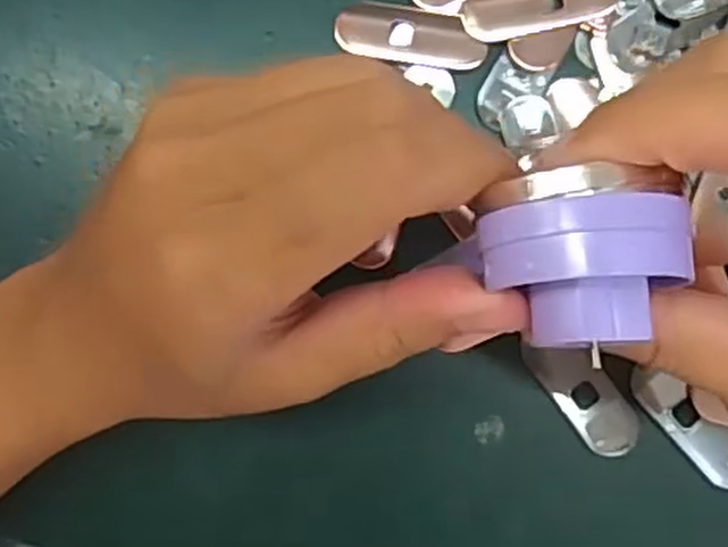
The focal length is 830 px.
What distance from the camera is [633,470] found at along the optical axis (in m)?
0.277

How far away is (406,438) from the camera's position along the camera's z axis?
0.280 metres

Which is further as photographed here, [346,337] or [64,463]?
[64,463]

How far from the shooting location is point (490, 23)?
0.273 m

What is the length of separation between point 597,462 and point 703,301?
12.3 centimetres

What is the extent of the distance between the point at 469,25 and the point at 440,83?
2.2 cm

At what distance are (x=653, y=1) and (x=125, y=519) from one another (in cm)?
24.5

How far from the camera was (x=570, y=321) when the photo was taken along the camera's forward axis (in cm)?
15.3

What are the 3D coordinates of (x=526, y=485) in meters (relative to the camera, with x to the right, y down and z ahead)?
(0.053, 0.069, 0.280)

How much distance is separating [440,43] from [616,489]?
0.513 feet

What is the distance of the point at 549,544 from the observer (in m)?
0.282

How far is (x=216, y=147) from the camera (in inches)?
6.15

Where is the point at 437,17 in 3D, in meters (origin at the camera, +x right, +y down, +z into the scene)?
(0.025, -0.086, 0.273)

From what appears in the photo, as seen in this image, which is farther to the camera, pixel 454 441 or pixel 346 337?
pixel 454 441

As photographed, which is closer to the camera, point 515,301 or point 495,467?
point 515,301

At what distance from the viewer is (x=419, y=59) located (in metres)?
0.272

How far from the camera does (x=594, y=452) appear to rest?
27.7 centimetres

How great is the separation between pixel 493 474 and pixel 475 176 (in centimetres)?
15.3

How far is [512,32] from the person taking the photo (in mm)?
273

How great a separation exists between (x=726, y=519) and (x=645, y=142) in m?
0.186

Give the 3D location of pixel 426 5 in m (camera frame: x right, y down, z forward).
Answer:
(0.021, -0.090, 0.273)
